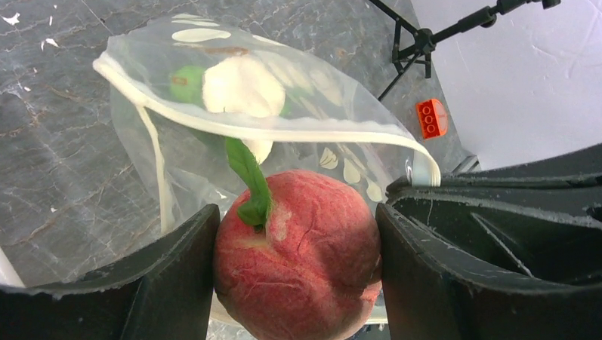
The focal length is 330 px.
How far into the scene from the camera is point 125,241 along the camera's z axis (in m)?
0.260

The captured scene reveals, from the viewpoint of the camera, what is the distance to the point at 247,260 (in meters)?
0.105

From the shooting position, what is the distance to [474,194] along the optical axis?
0.139 meters

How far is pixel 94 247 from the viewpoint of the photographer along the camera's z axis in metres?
0.247

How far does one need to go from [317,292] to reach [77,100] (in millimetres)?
254

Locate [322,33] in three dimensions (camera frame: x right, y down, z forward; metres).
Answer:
(0.029, -0.185, 0.442)

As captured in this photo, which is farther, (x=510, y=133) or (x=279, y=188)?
(x=510, y=133)

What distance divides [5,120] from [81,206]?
75 millimetres

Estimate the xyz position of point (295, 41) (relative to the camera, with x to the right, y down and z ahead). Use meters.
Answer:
(-0.007, -0.162, 0.410)

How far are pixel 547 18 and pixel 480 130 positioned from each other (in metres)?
0.212

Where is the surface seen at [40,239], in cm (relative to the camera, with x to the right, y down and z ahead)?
(-18.3, 4.9, 22.8)

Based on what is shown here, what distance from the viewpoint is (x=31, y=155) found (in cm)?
23.2

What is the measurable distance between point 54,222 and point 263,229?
0.676ft

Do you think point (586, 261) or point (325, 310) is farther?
point (586, 261)

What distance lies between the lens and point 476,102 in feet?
2.073

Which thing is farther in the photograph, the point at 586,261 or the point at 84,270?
the point at 84,270

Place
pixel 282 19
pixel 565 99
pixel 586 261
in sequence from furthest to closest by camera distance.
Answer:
pixel 565 99
pixel 282 19
pixel 586 261

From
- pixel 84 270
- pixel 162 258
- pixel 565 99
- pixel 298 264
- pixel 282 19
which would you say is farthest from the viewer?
pixel 565 99

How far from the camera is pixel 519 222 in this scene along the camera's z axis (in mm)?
135

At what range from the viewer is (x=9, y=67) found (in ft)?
0.762

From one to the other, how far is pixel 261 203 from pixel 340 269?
0.112 ft

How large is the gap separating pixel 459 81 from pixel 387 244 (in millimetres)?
643

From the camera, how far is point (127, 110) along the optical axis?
0.277 m
